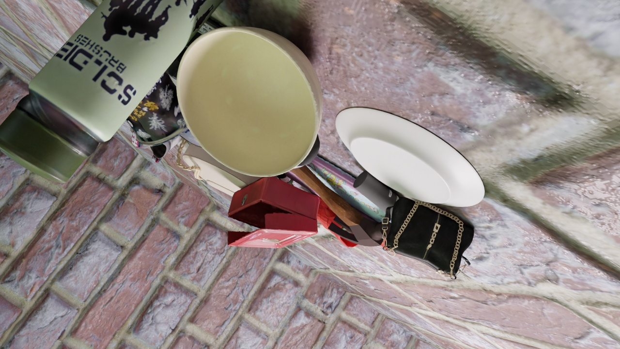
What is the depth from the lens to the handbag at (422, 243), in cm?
58.6
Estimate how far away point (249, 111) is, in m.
0.41
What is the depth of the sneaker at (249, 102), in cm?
57.4
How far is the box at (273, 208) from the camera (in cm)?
84.2
